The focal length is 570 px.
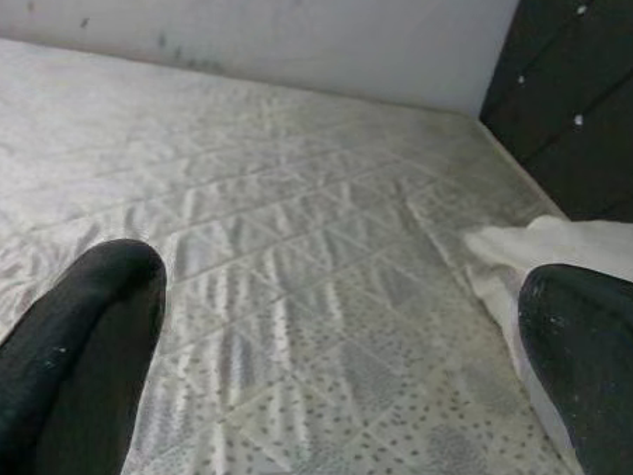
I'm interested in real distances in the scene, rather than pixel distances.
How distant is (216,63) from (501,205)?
0.781m

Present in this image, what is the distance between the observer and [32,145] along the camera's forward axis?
3.052 feet

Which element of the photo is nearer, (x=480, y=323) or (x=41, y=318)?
(x=41, y=318)

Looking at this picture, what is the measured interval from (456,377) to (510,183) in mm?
647

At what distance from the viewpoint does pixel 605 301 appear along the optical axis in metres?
0.081

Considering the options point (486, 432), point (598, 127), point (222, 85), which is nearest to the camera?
point (486, 432)

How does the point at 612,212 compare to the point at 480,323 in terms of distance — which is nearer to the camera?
the point at 480,323

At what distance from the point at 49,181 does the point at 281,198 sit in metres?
0.356

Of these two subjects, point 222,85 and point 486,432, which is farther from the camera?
point 222,85

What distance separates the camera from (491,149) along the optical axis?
135.3 cm

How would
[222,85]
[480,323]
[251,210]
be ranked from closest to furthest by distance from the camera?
1. [480,323]
2. [251,210]
3. [222,85]

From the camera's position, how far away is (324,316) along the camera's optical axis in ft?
2.335

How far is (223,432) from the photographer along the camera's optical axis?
53.7 centimetres

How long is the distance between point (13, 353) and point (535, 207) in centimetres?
116.0

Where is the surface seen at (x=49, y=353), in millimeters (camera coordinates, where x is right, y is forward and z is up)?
(-31, 65, -14)

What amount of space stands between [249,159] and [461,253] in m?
0.417

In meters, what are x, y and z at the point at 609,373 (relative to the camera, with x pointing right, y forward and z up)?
(0.040, 0.078, -0.019)

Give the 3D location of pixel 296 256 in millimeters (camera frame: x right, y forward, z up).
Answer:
(-28, 813, -27)

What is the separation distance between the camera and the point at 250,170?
1.011 m

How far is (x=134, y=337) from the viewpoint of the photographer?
0.088 m

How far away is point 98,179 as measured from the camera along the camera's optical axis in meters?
0.880

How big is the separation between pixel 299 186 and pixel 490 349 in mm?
436

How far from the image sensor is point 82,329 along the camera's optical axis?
7.0 centimetres
